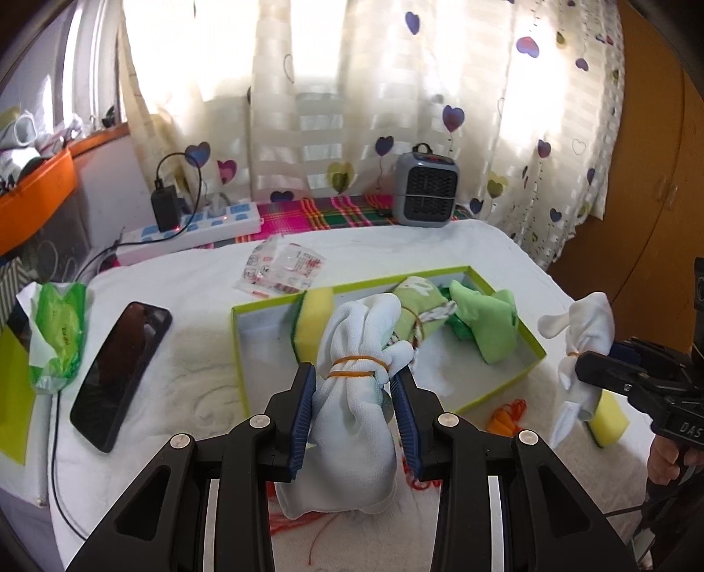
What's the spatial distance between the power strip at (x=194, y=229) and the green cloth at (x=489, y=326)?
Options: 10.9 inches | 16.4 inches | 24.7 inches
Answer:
16.4 inches
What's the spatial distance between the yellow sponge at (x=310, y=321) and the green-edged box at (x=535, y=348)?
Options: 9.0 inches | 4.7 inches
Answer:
9.0 inches
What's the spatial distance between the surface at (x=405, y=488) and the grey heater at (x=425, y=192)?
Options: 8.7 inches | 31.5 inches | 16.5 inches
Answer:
16.5 inches
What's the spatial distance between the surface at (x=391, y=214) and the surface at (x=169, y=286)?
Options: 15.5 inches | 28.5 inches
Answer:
15.5 inches
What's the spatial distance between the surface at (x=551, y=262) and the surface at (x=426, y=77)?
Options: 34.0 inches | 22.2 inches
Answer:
34.0 inches
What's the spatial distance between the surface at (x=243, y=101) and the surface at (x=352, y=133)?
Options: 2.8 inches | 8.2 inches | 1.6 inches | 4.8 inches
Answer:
8.2 inches
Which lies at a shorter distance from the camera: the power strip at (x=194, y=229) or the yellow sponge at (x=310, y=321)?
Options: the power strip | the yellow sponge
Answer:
the yellow sponge
